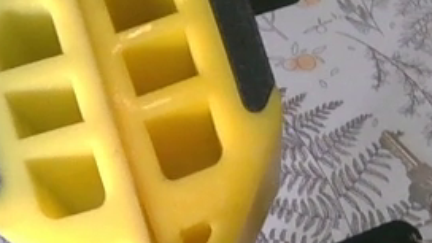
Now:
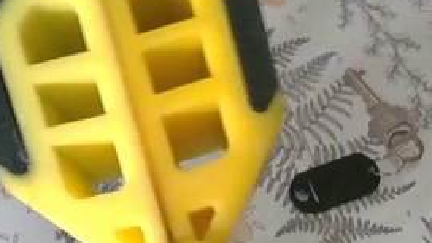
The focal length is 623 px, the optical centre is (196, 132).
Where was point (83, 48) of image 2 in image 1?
moved
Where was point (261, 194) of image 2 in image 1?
out of view
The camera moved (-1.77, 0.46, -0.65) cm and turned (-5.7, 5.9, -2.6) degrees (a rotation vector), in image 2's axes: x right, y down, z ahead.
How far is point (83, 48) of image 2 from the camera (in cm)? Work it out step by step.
In image 1: it moved, so can't triangulate
Depth ≈ 11.6 cm
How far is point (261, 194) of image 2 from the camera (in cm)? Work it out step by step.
In image 1: out of view, so can't triangulate
Depth ≈ 30.8 cm
